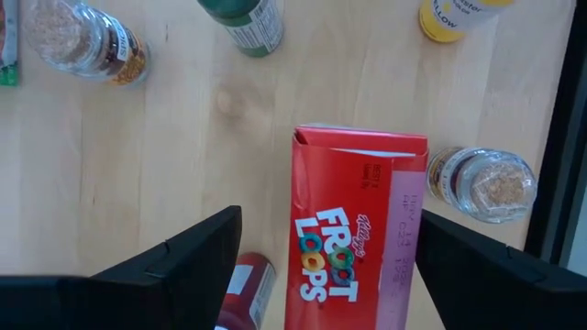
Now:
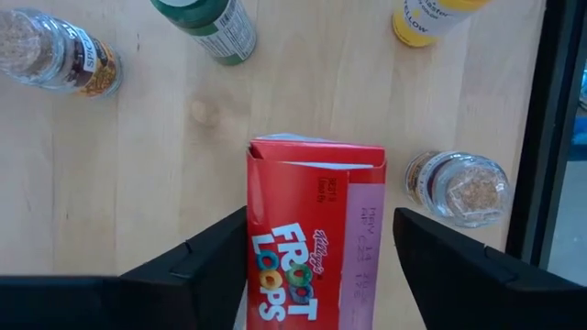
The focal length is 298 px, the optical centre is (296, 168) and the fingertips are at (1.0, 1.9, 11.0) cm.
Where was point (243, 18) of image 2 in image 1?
[274, 10]
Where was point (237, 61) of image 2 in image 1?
[264, 53]
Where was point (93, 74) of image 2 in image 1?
[125, 63]
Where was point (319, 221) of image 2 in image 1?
[363, 206]
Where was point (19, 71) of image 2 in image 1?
[59, 58]
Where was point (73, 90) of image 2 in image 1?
[106, 78]
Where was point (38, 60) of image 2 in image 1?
[76, 48]
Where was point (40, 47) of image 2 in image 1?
[80, 35]
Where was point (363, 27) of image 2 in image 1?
[390, 21]
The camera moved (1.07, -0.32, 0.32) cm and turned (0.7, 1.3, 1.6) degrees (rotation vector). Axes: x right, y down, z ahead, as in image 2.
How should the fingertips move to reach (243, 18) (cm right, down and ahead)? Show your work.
Same point in image 1: (274, 10)
Lens distortion: small
Corrected for the turn = (274, 10) rotated by (-0.7, -1.3, -1.6) degrees = (263, 15)
Shift in x = 263 - 243 = 20 px
Pixels from centre = 263 - 296 = -33 px
Depth = (focal length * move right - pixels from centre * move ahead) / shift = (298 * 1.07 - (-33) * 0.32) / 20 = (318.86 - (-10.56)) / 20 = 329.42 / 20 = 16.5 cm
Right of the camera = (x - centre x) * depth / focal length = (243 - 296) * 16.5 / 298 = -2.9 cm
Down from the camera = (y - centre y) * depth / focal length = (18 - 168) * 16.5 / 298 = -8.3 cm
Offset = (right, down, depth) - fingertips = (-2.9, -8.3, 16.5) - (1.0, 1.9, 11.0) = (-3.9, -10.2, 5.5) cm
Is that point where the fingertips would close? no
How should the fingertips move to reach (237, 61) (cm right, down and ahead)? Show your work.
Same point in image 1: (264, 53)
Lens distortion: small
Corrected for the turn = (264, 53) rotated by (-0.7, -1.3, -1.6) degrees = (254, 58)
Shift in x = 254 - 237 = 17 px
Pixels from centre = 254 - 296 = -42 px
Depth = (focal length * move right - pixels from centre * move ahead) / shift = (298 * 1.07 - (-42) * 0.32) / 17 = (318.86 - (-13.44)) / 17 = 332.3 / 17 = 19.5 cm
Right of the camera = (x - centre x) * depth / focal length = (237 - 296) * 19.5 / 298 = -3.9 cm
Down from the camera = (y - centre y) * depth / focal length = (61 - 168) * 19.5 / 298 = -7.0 cm
Offset = (right, down, depth) - fingertips = (-3.9, -7.0, 19.5) - (1.0, 1.9, 11.0) = (-4.9, -8.9, 8.5) cm
Is that point where the fingertips would close? no
